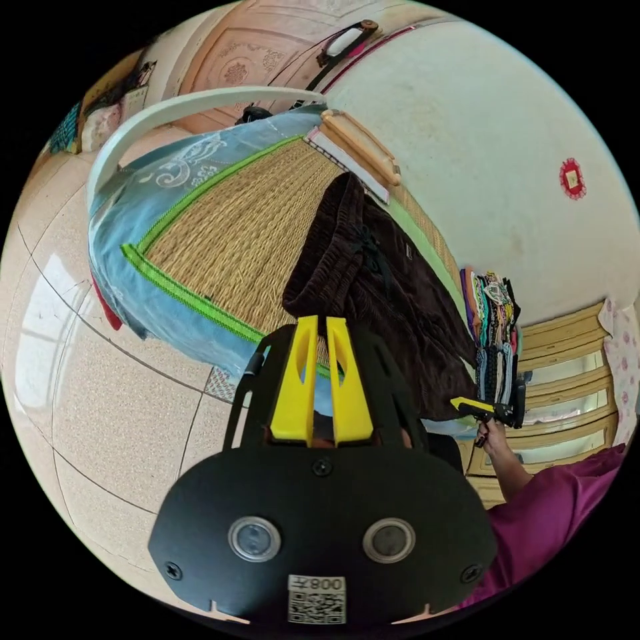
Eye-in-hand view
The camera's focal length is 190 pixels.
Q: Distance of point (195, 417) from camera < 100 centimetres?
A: yes
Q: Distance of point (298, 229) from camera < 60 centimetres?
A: yes
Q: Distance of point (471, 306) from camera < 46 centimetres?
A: no
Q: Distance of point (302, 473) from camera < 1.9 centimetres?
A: no
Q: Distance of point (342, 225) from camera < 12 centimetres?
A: no
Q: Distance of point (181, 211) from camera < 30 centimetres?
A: yes
